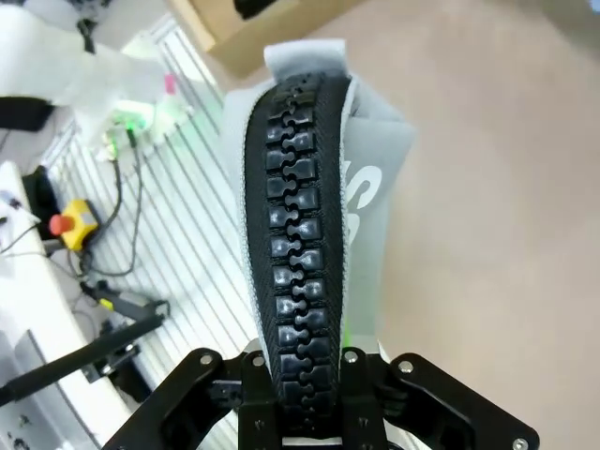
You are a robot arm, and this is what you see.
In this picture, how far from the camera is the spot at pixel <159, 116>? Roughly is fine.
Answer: 22 in
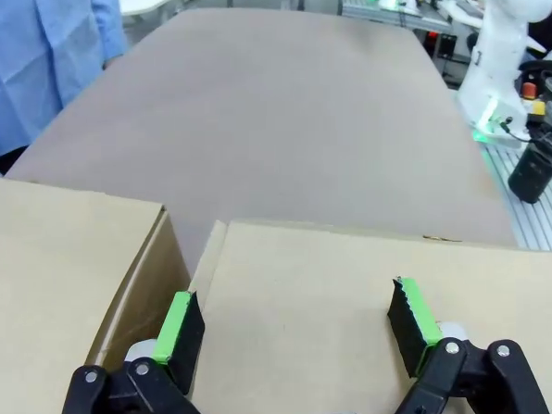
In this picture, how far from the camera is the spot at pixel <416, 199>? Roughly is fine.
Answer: 13 in
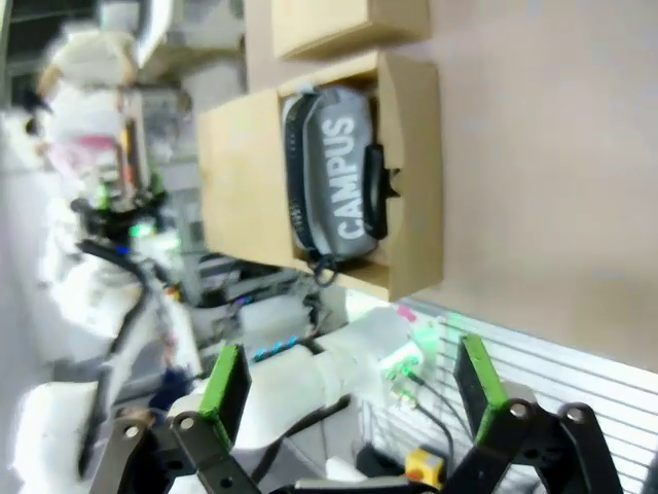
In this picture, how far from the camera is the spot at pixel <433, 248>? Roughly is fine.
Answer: 15 in
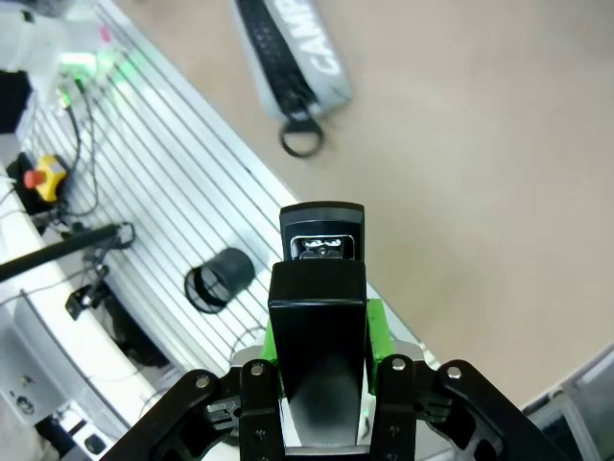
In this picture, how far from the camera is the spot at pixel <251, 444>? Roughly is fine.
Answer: 3 in
